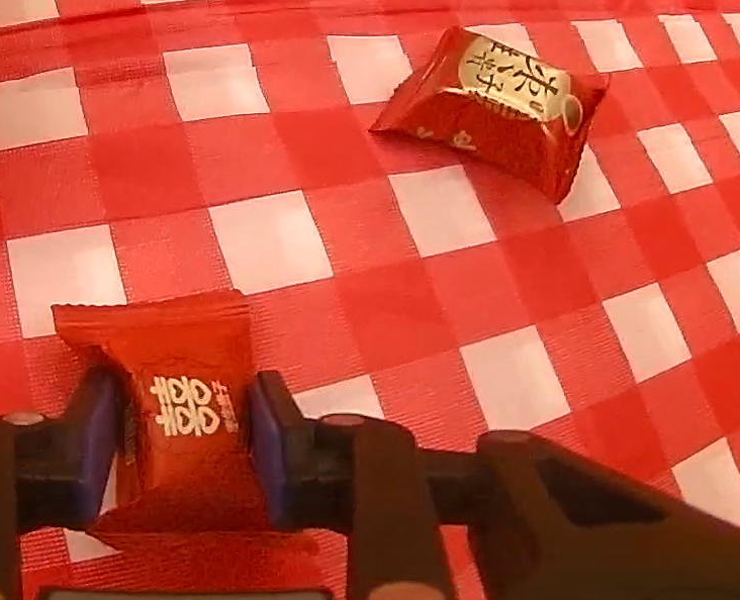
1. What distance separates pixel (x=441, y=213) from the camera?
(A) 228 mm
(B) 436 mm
(A) 228 mm
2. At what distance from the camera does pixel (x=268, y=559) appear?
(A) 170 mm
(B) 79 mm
(A) 170 mm
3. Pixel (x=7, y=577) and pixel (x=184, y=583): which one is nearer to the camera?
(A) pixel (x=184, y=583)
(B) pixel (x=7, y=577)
(B) pixel (x=7, y=577)
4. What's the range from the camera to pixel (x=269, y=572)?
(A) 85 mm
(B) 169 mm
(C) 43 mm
(B) 169 mm
